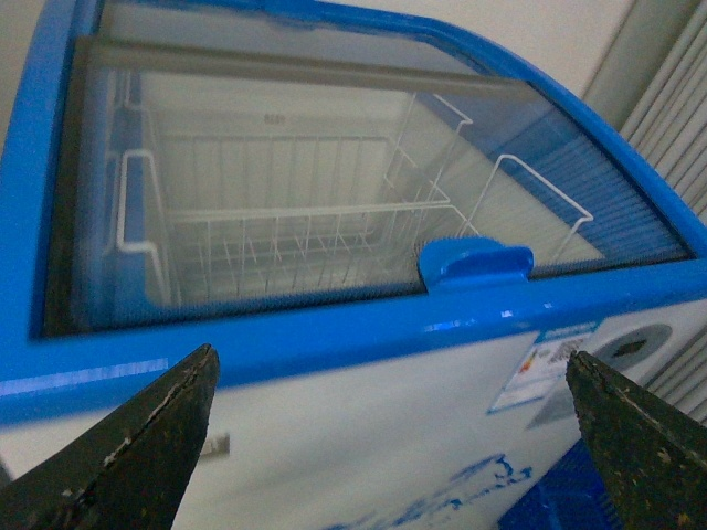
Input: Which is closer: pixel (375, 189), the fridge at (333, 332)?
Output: fridge at (333, 332)
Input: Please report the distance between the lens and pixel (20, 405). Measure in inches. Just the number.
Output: 7
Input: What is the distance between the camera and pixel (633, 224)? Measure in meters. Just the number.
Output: 0.42
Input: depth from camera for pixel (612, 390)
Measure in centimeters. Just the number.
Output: 8
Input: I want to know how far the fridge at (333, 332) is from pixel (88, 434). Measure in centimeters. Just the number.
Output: 16
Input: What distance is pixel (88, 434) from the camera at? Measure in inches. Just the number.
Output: 3
